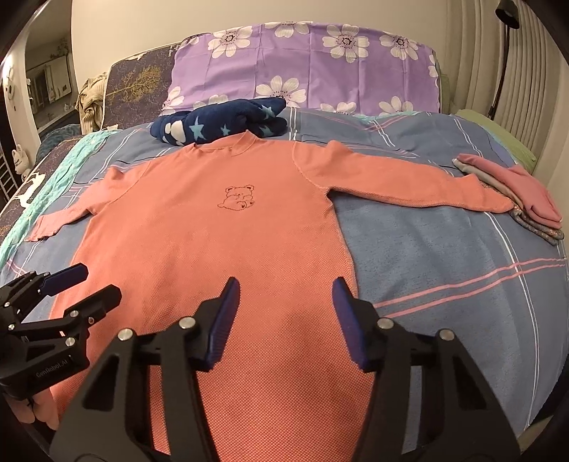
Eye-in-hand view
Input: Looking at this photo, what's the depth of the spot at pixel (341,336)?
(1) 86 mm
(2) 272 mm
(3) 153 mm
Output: (3) 153 mm
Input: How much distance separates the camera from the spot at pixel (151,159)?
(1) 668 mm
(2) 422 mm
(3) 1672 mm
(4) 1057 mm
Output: (2) 422 mm
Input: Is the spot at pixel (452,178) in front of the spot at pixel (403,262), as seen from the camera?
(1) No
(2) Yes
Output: (1) No
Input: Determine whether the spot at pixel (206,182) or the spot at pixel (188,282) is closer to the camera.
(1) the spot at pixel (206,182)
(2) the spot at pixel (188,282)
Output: (2) the spot at pixel (188,282)
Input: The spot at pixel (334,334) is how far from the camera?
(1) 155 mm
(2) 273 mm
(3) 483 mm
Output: (1) 155 mm
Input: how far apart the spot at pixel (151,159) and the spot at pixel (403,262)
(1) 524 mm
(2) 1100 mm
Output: (1) 524 mm
